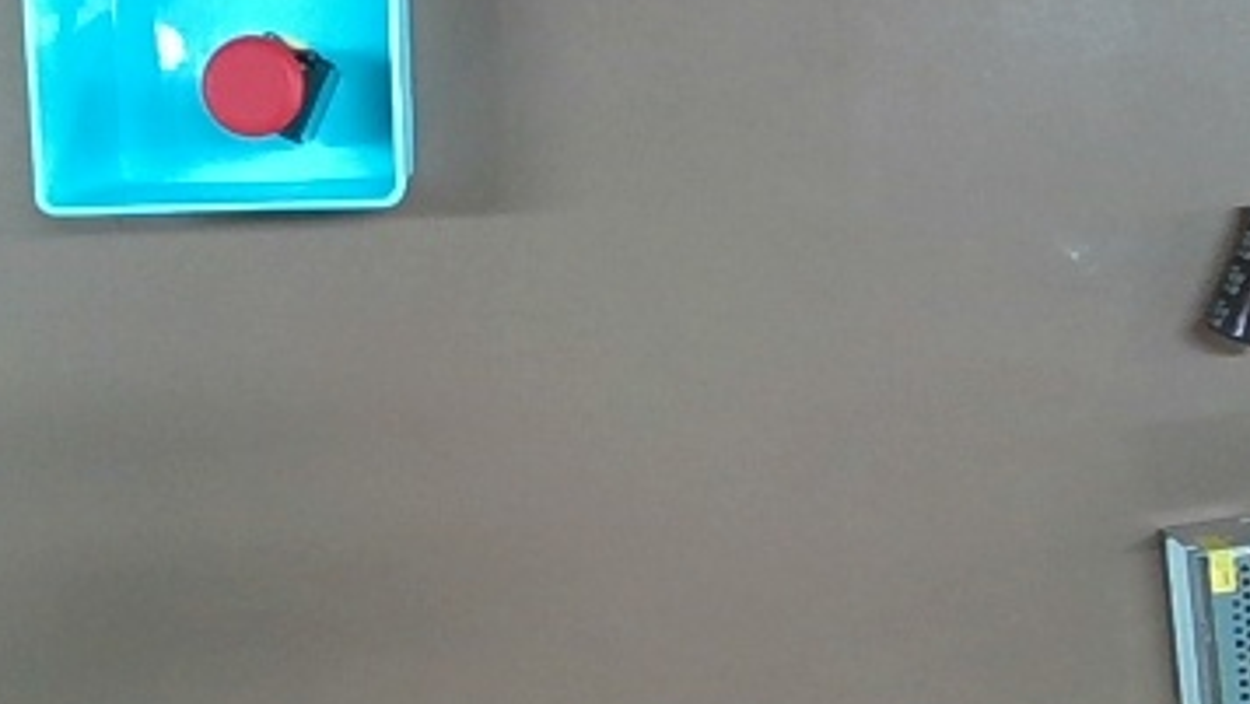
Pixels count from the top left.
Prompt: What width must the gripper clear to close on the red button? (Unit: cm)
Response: 3.8 cm

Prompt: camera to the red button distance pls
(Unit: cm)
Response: 51.3 cm

